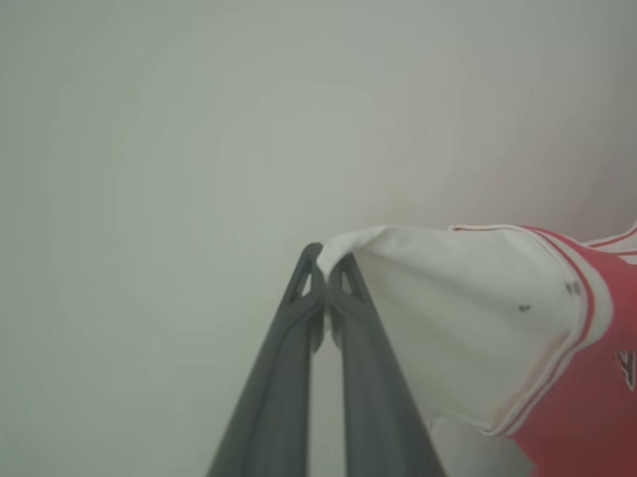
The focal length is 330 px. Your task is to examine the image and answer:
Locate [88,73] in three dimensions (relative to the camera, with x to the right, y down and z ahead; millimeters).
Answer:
(-171, -122, 243)

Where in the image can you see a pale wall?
(118,132)

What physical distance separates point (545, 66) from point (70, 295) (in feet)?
1.493

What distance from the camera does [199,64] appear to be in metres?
0.258

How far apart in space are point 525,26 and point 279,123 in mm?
226

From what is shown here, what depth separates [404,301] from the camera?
125 millimetres

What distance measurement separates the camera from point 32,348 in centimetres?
27.9

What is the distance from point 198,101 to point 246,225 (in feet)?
0.349

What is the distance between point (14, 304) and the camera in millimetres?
269

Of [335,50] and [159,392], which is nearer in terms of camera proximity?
[335,50]

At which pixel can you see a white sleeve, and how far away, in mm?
(465, 298), 119 mm

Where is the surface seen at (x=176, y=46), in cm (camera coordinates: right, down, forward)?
(-11.0, -14.9, 25.0)

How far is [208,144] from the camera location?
0.860ft

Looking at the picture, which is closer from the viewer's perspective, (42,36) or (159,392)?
(42,36)

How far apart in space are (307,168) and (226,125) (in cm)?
7.3

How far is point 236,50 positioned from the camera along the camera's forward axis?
0.261 meters

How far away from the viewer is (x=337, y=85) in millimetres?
266

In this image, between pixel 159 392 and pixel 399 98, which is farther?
pixel 159 392

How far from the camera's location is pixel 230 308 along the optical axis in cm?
29.2
